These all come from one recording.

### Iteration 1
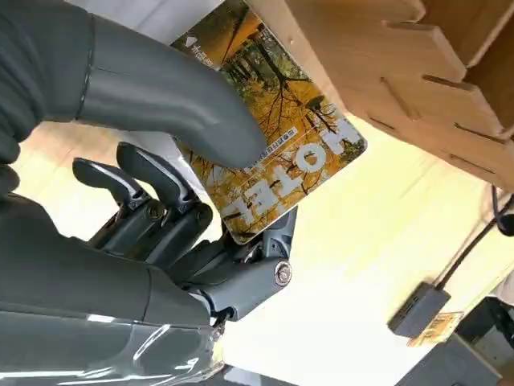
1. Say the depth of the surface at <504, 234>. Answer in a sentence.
The surface at <504, 234> has a depth from the camera of 0.394 m.

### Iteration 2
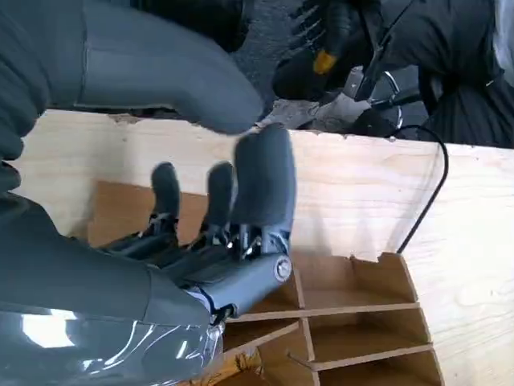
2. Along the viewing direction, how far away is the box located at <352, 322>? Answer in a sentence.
The distance between the lens and the box located at <352, 322> is 0.241 m.
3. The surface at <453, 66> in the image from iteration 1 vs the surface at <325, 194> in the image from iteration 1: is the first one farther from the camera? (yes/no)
no

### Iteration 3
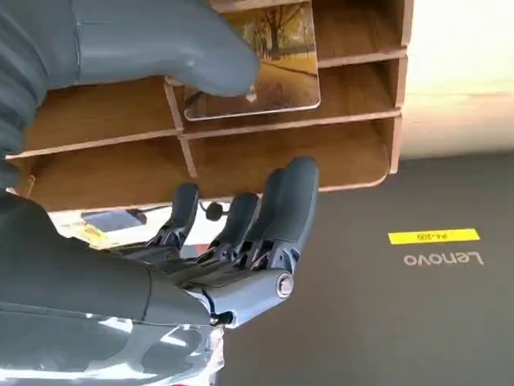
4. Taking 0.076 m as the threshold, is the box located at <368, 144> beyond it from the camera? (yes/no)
yes
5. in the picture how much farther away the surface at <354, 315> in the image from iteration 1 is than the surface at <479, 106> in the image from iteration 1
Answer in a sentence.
Measured from the camera, the surface at <354, 315> in the image from iteration 1 sits behind the surface at <479, 106> in the image from iteration 1 by 0.255 m.
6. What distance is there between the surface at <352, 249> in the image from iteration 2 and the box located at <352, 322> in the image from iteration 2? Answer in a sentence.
The actual distance between the surface at <352, 249> in the image from iteration 2 and the box located at <352, 322> in the image from iteration 2 is close to 0.079 m.
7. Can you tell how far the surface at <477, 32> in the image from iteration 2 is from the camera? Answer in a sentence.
The surface at <477, 32> in the image from iteration 2 is at a depth of 0.816 m.
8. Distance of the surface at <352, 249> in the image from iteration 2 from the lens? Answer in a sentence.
The distance from the camera to the surface at <352, 249> in the image from iteration 2 is 0.307 m.
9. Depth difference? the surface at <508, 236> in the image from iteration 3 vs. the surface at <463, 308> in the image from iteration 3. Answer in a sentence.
Depth-wise, the surface at <508, 236> in the image from iteration 3 exceeds the surface at <463, 308> in the image from iteration 3 by 0.040 m.
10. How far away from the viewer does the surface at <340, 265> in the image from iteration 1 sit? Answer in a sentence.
The scene depth at the surface at <340, 265> in the image from iteration 1 is 0.323 m.
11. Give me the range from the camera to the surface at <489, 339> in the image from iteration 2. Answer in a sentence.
The estimated depth of the surface at <489, 339> in the image from iteration 2 from the camera is 0.421 m.
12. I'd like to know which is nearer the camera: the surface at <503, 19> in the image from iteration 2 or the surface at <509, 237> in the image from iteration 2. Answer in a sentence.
Depth-wise, of the surface at <503, 19> in the image from iteration 2 and the surface at <509, 237> in the image from iteration 2, the nearer is the surface at <509, 237> in the image from iteration 2.
